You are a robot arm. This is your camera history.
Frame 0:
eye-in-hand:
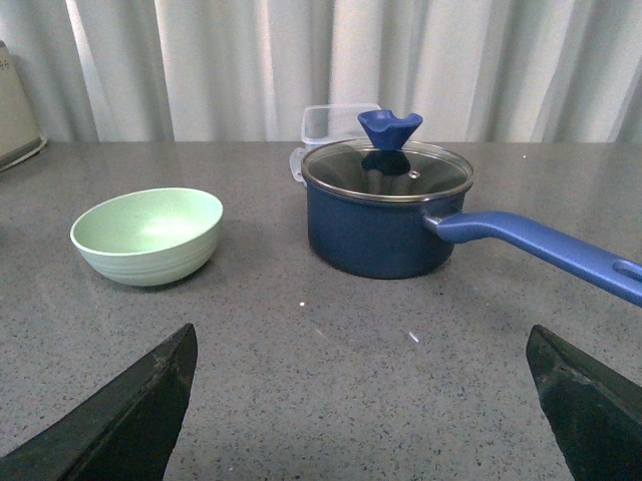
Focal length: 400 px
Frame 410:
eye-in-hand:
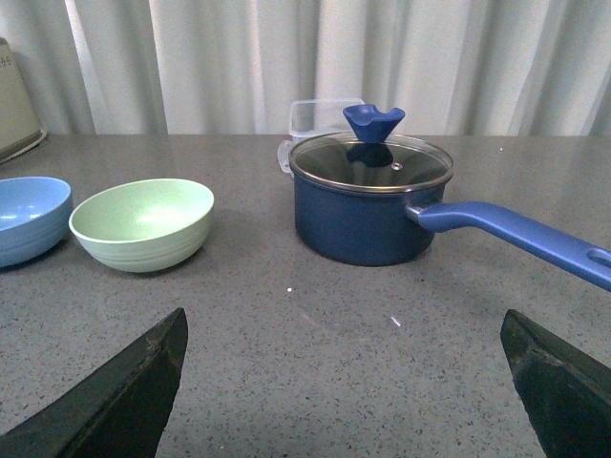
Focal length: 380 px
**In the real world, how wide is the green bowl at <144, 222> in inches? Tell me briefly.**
Around 4.7 inches across.

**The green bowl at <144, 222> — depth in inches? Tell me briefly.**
Depth: 17.1 inches.

